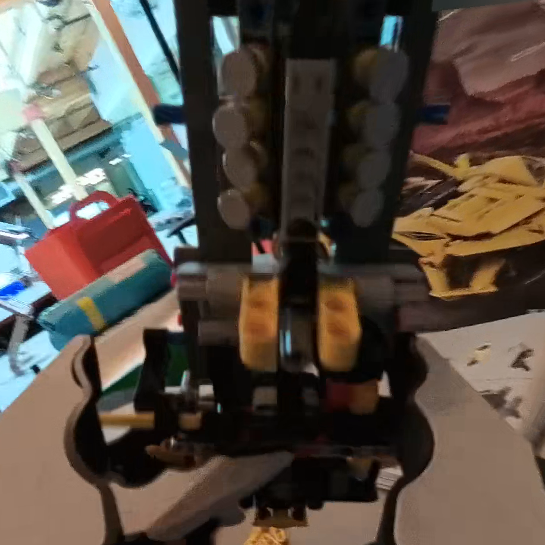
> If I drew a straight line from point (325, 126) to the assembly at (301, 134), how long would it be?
0.2 inches
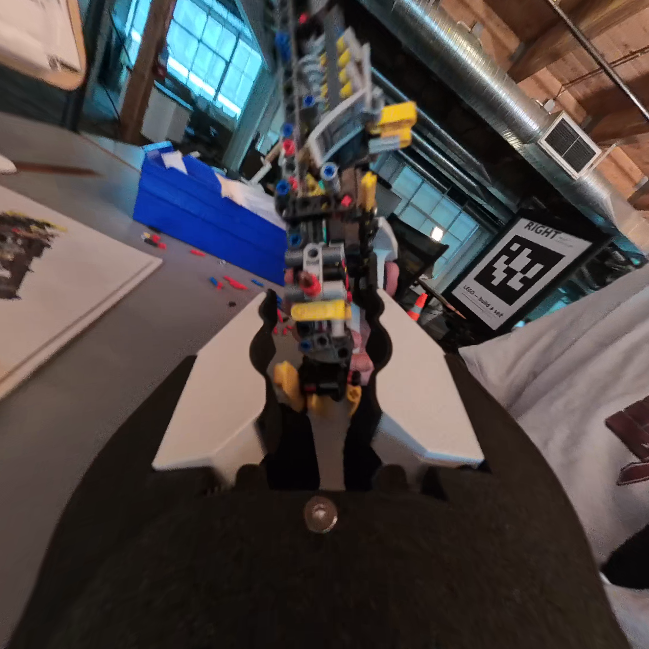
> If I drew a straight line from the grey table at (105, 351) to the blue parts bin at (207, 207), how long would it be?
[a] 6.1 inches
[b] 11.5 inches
b
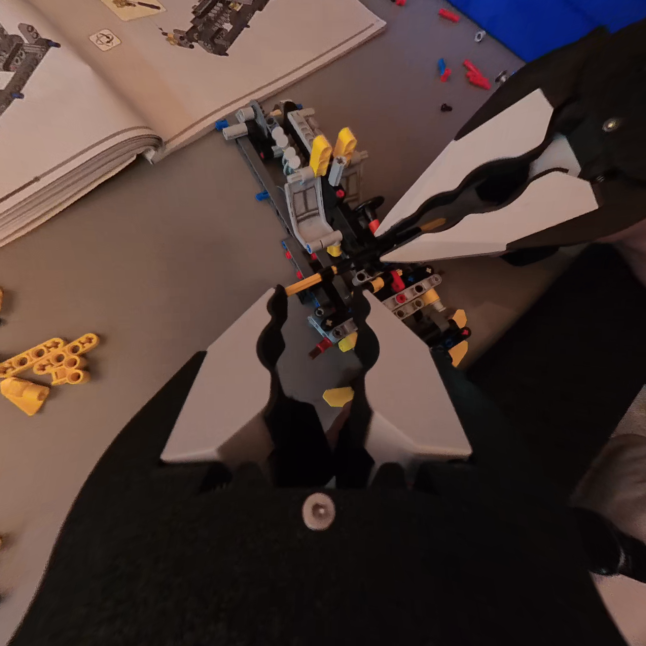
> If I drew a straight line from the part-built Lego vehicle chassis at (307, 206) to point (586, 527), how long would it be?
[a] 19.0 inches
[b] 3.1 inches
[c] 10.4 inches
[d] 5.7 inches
c
